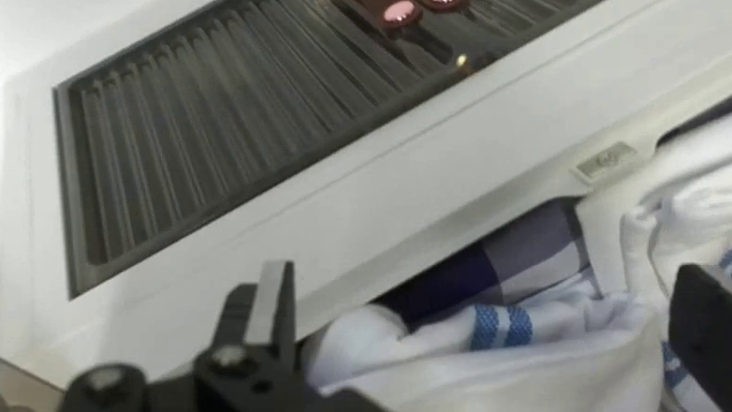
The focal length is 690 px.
The distance from the camera to the surface at (290, 83) is 13.8in.
In this photo, of the surface at (327, 29) and the surface at (279, 349), the one closer to the camera is the surface at (279, 349).
In camera coordinates, the surface at (608, 218) has a depth of 10.6in.
